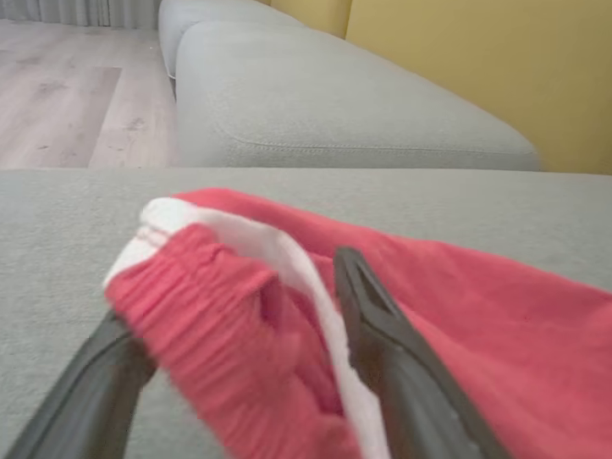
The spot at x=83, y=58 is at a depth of 2.095 metres.
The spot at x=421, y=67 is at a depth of 1.132 metres.
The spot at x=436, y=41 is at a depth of 1.075 metres.
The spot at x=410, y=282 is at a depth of 0.183 metres.
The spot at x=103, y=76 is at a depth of 1.871 metres.
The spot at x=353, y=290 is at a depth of 0.093 metres.
